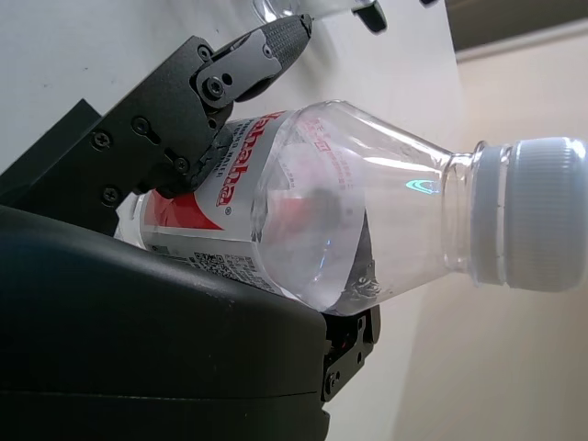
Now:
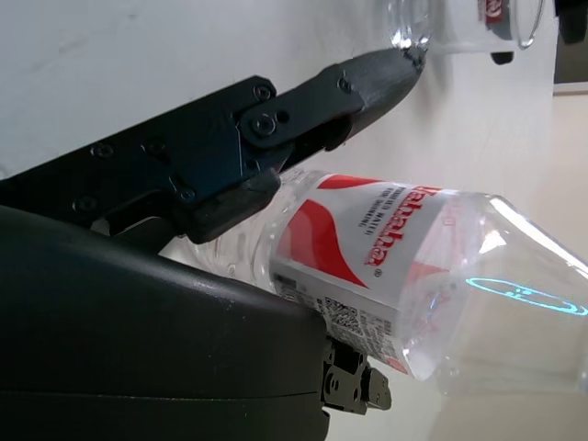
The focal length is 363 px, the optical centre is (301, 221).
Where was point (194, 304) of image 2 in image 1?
on the gripper
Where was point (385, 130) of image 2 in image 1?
[270, 107]
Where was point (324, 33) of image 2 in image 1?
[180, 23]
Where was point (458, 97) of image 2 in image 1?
[346, 71]
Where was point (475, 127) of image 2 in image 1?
[372, 97]
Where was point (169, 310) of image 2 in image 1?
on the gripper
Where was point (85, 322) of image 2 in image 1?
on the gripper
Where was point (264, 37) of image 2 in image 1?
[114, 31]
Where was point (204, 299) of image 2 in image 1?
on the gripper
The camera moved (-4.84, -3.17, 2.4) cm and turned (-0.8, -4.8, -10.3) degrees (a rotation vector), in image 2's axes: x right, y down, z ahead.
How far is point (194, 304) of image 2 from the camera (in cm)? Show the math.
Same point in image 1: it moves with the camera, so can't triangulate
Depth by eye ≈ 6.0 cm
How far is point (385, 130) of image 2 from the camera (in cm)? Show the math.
Same point in image 1: (270, 107)
Lens distortion: small
Corrected for the turn = (270, 107) rotated by (0.8, 4.8, 10.3) degrees = (322, 101)
Parallax in x = 322 - 385 = -63 px
Pixels from centre = 322 - 301 = 21 px
Depth = (focal length · move right - pixels from centre · move ahead) / parallax = (363 · (-4.84) - 21 · 2.4) / (-63) = (-1756.92 - 50.4) / (-63) = -1807.32 / (-63) = 28.7 cm
